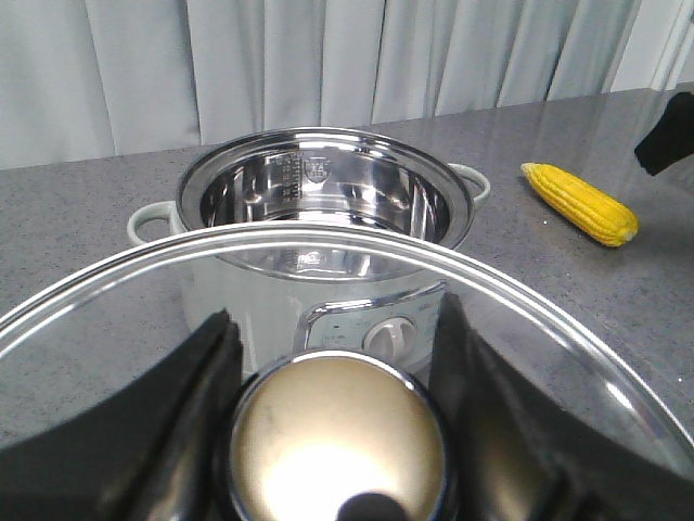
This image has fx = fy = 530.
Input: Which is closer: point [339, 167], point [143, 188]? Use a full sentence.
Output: In this photo, of point [339, 167] and point [143, 188], the one closer to the camera is point [339, 167].
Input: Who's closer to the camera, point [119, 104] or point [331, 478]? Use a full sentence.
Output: Of point [119, 104] and point [331, 478], nearest the camera position is point [331, 478].
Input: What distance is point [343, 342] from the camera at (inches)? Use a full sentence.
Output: The depth of point [343, 342] is 10.8 inches.
